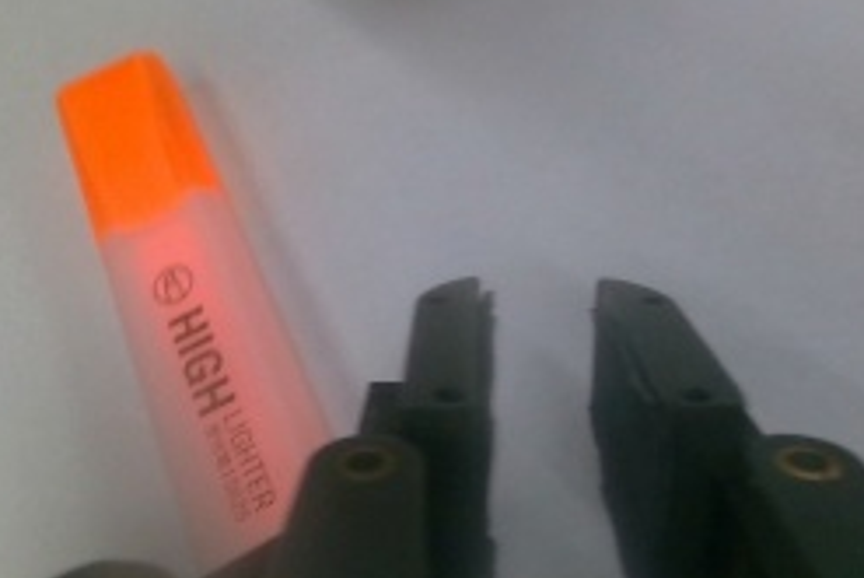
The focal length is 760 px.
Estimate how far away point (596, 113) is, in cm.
14.9
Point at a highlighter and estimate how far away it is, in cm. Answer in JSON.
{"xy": [232, 404], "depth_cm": 11.6}
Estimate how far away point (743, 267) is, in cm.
13.2
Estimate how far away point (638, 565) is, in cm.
8.0
